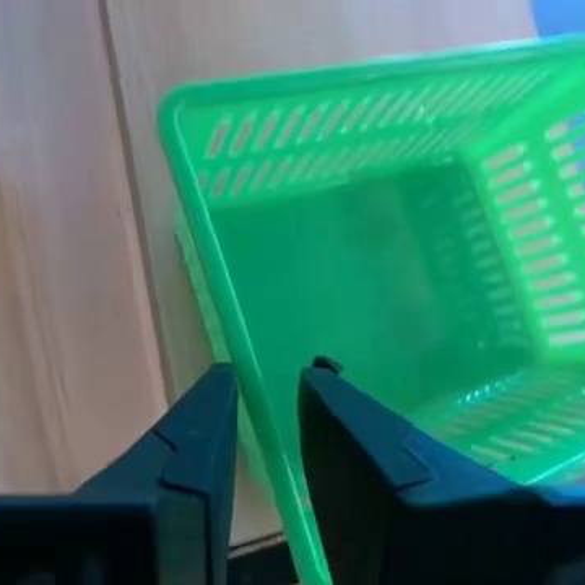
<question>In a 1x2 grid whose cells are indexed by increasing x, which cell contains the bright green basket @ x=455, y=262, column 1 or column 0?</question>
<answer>Column 1.</answer>
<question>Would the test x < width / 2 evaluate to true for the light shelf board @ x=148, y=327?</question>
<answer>Yes.</answer>
